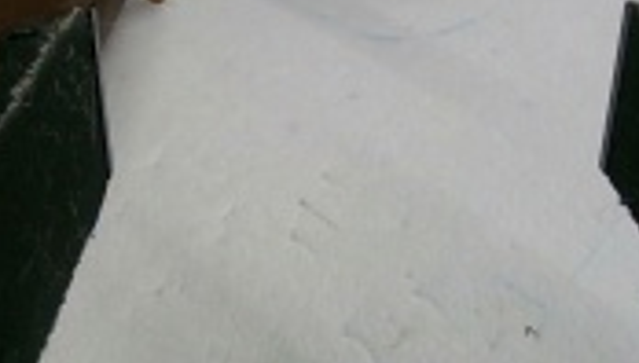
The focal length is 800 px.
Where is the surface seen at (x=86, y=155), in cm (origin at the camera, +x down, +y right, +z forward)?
(-0.4, -3.1, 10.7)

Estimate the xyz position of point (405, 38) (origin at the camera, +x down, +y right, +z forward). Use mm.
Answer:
(-46, 28, 254)

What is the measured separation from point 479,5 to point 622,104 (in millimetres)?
157

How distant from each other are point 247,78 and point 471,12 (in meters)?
0.078

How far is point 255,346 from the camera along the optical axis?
0.600 ft

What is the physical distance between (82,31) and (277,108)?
131mm

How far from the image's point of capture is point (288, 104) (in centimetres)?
23.4

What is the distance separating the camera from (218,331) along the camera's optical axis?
18.5 centimetres

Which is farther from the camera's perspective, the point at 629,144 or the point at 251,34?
the point at 251,34

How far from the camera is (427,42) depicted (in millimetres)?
253

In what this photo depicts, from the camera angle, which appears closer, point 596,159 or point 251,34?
point 596,159

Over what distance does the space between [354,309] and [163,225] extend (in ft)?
0.178

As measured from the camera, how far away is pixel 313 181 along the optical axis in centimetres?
21.5

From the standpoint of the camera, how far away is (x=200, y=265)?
0.649 ft

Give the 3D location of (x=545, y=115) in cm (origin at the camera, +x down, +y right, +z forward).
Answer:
(-1.9, 6.4, 22.8)

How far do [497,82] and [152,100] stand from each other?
0.103 meters

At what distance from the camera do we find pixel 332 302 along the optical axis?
0.622ft

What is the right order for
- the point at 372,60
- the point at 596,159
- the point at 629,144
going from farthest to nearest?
the point at 372,60 > the point at 596,159 > the point at 629,144

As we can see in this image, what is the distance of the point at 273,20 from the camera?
263 mm

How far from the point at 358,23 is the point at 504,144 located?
6.8 cm

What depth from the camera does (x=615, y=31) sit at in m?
0.254

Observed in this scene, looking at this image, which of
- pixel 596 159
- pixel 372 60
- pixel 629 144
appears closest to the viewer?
pixel 629 144
